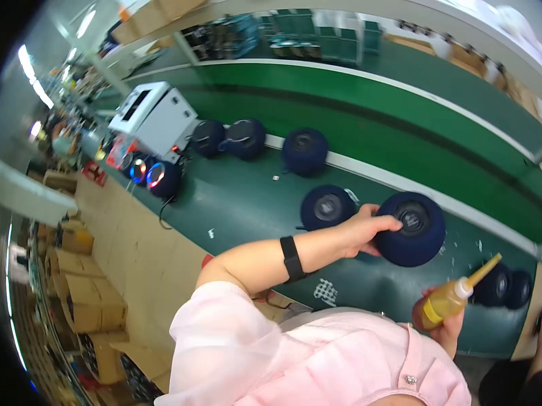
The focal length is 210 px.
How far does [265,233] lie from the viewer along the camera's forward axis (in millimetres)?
595

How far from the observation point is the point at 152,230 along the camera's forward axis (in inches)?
63.25

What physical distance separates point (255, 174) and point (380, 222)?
44.3 centimetres

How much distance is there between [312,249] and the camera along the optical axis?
0.944 ft

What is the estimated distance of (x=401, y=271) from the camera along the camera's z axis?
445mm

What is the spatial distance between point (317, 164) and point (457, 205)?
0.423 m

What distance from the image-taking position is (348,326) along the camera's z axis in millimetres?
191

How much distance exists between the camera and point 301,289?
1.669 ft

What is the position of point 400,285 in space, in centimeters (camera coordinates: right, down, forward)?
(34.1, 22.3, 44.7)

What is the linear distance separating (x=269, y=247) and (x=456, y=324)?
350 millimetres

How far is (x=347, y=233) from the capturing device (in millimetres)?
284

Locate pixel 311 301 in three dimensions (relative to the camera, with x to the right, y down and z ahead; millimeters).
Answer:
(100, 258, 492)

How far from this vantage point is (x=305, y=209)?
1.634 ft

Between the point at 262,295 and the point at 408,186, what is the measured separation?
44.36 inches

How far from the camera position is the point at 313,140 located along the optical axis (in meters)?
0.544

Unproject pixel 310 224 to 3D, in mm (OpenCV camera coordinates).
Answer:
(94, 52, 489)

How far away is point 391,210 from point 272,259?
8.12 inches

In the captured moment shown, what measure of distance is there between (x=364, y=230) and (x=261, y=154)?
1.453ft
